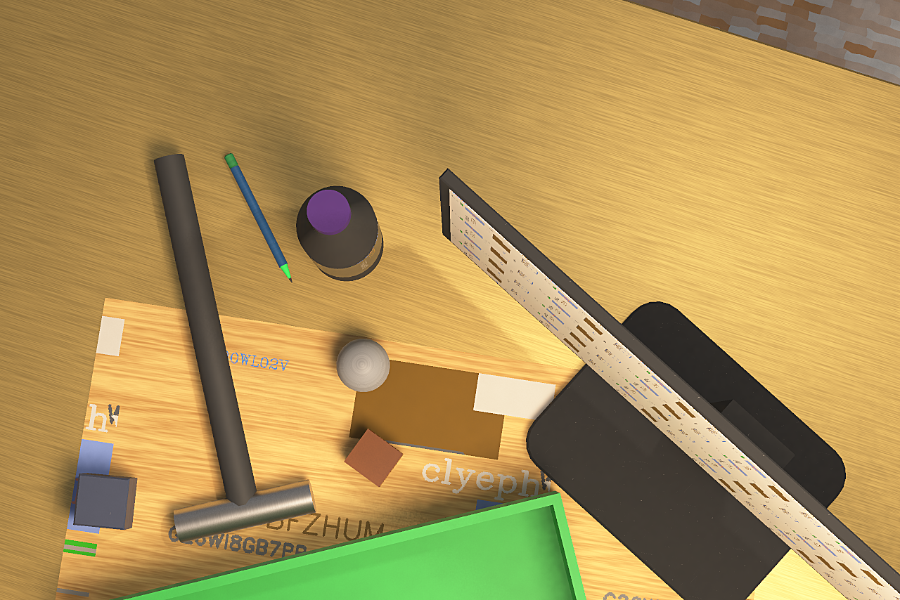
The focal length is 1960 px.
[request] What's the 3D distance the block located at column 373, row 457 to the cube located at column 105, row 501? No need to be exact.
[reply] 0.2 m
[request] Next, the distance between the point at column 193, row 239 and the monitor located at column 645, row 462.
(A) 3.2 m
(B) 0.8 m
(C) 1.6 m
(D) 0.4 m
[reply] D
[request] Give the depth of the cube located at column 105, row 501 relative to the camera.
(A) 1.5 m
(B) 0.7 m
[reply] A
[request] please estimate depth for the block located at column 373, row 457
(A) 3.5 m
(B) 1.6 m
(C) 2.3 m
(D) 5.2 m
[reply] B
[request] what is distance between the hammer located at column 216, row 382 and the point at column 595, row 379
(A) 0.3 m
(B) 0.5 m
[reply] A
